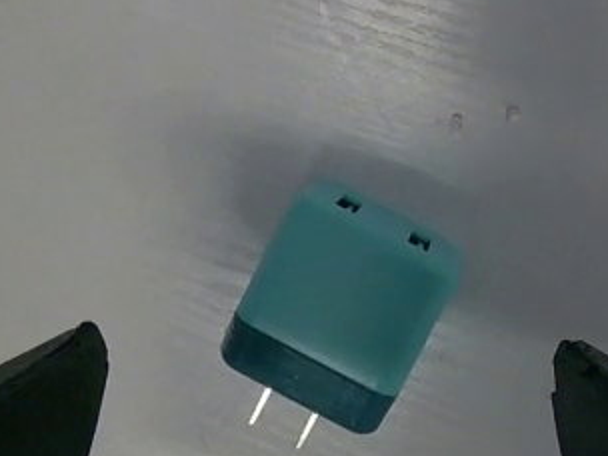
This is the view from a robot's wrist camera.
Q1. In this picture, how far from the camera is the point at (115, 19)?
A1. 193 millimeters.

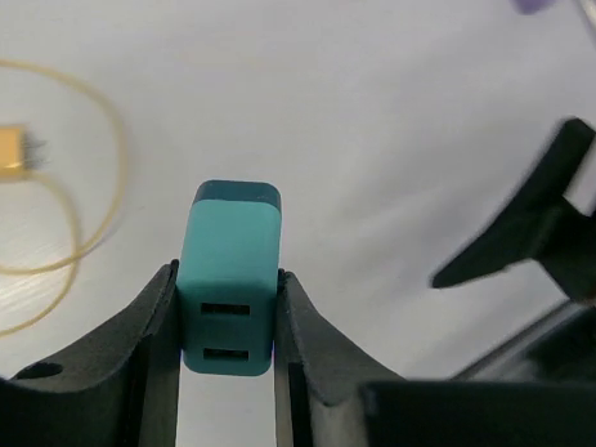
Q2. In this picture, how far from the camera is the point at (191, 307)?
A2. 125 millimeters.

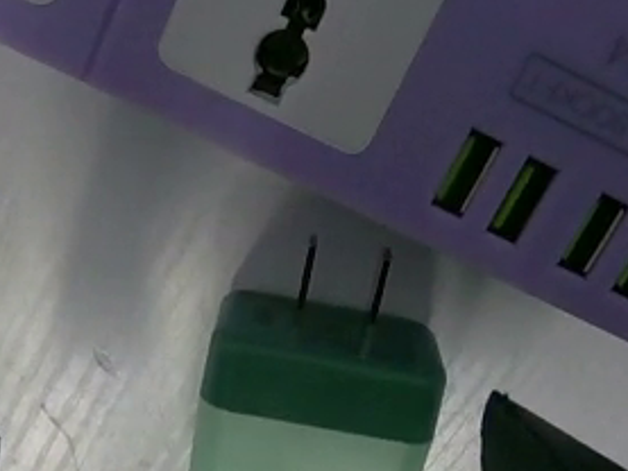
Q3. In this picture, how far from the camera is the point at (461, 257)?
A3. 138 millimeters.

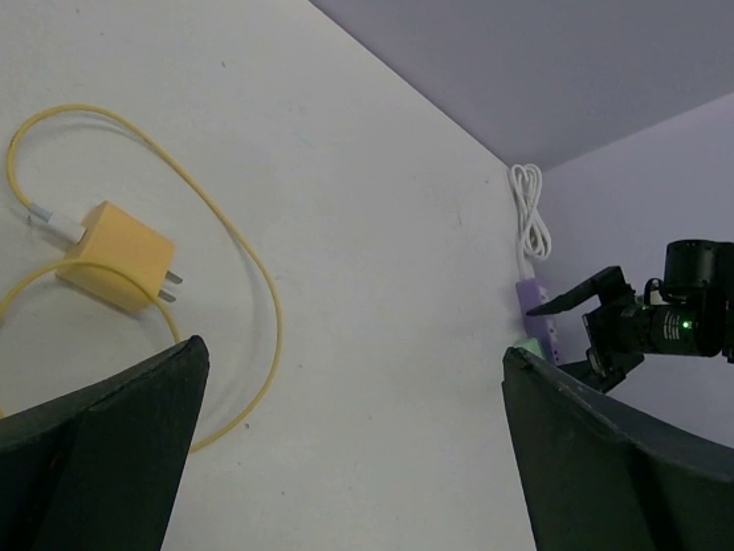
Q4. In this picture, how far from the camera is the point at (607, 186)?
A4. 870 millimeters.

